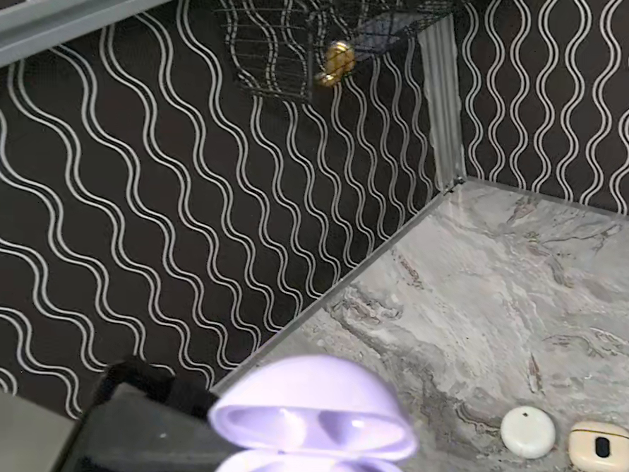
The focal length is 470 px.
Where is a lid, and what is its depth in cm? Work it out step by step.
Pixel: (310, 403)
Opposite edges: (222, 397), (403, 411)
Size in the image = sqrt((403 - 222)^2 + (411 - 397)^2) = 182 px
Real size: about 4.0 cm
Depth = focal length * real size / size in the image = 470 * 4.0 / 182 = 10.3 cm
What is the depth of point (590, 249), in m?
0.635
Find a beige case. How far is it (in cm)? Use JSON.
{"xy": [588, 429], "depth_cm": 43.0}
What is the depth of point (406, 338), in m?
0.589
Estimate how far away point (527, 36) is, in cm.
66.2
